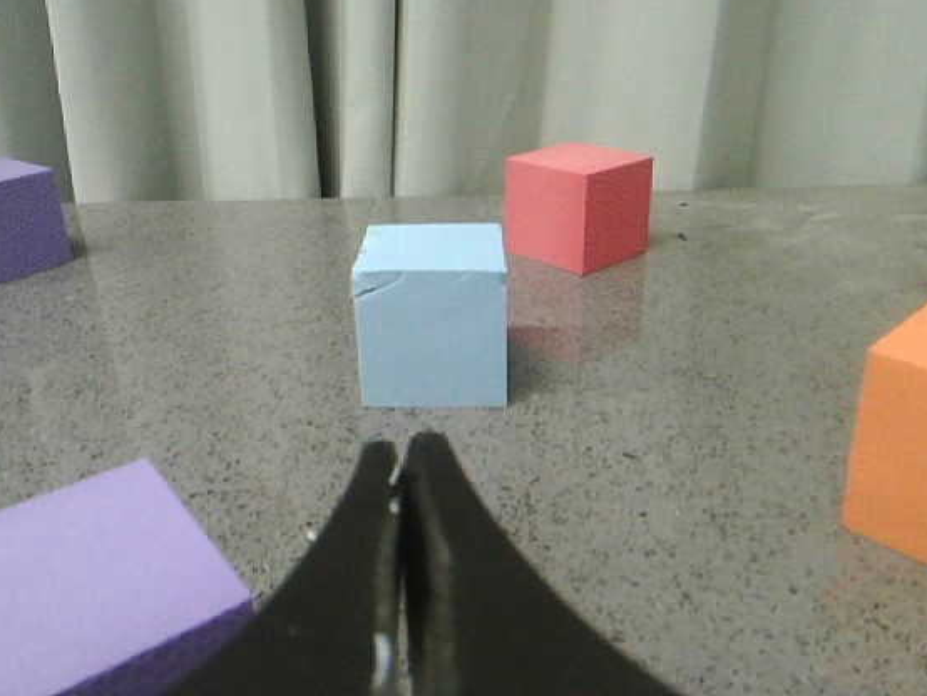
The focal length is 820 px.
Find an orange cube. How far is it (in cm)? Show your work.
Position in the image: (894, 504)
Endpoints: (892, 332), (892, 547)
Size in the image = 547 − 332 = 215 px
Real size ≈ 6.5 cm
Distance from the camera = focal length × real size / size in the image = 820 × 6.5 / 215 = 24.8 cm
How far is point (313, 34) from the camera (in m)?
0.621
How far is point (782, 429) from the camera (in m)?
0.311
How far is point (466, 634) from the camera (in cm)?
7.0
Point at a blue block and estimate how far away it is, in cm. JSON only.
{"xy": [429, 281], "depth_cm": 32.0}
